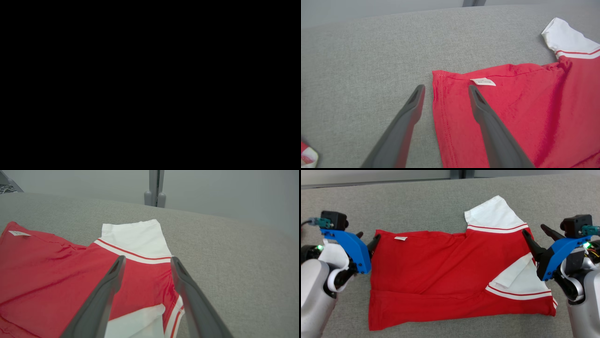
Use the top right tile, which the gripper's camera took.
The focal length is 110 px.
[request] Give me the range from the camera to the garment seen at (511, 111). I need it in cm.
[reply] Its depth is about 16.5 cm.
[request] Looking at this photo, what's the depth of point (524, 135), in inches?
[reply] 6.1 in, roughly.
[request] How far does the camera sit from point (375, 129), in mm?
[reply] I'd estimate 146 mm.
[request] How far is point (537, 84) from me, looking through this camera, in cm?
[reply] It's 18.3 cm away.
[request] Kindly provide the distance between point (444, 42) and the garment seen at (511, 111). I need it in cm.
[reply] My estimate is 15.7 cm.
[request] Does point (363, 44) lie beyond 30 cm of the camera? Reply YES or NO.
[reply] NO
